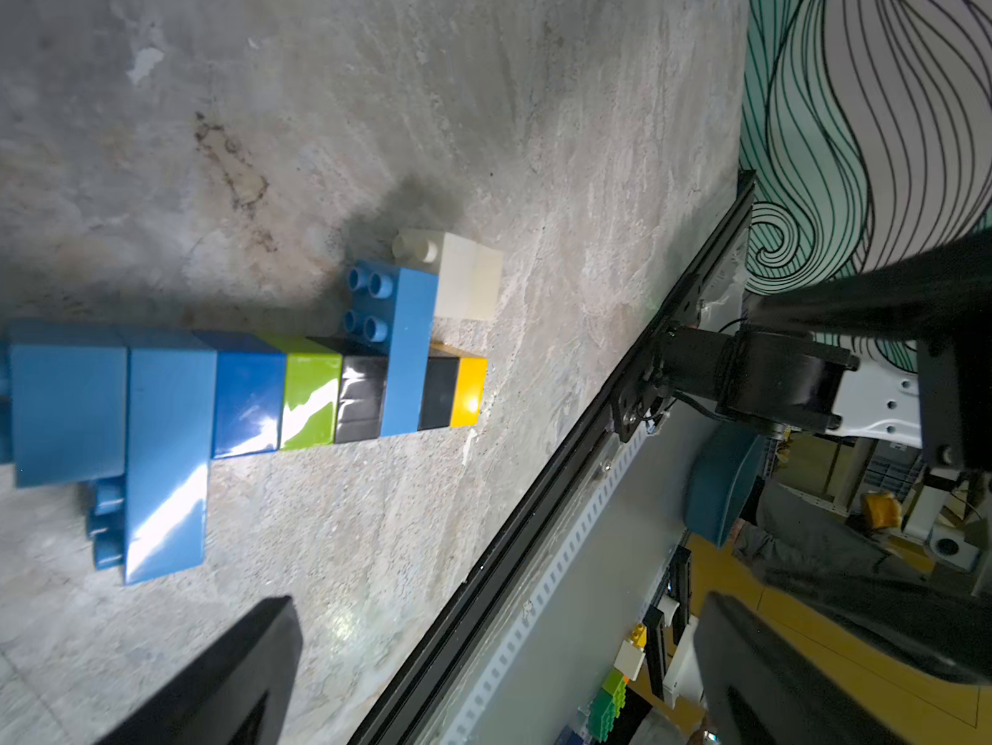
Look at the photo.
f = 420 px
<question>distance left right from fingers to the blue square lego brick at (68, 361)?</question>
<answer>4.0 inches left.</answer>
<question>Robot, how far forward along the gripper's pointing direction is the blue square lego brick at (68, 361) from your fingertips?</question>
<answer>1.1 inches.</answer>
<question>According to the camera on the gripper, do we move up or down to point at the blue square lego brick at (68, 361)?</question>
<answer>Up.</answer>
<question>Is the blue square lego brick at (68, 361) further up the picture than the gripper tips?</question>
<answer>Yes.</answer>
